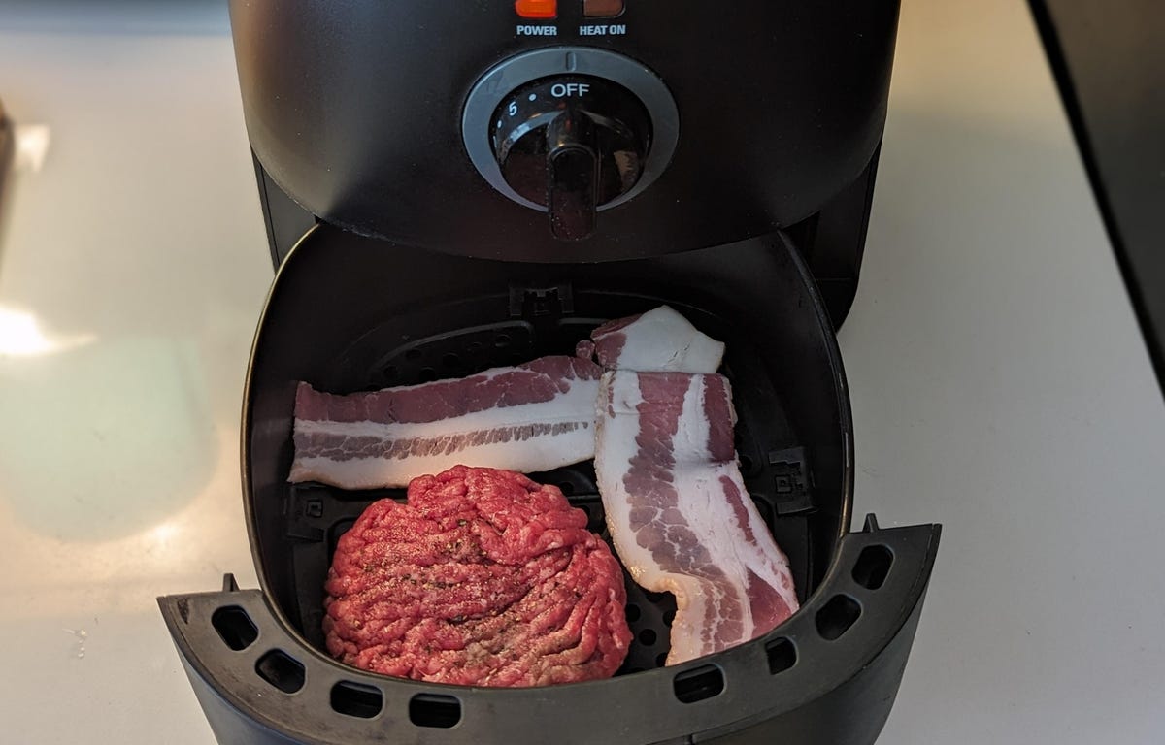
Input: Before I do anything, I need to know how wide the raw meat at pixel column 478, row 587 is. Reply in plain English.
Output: Around 0.104m across.
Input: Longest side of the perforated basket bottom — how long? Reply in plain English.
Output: Around 0.189m, longest side.
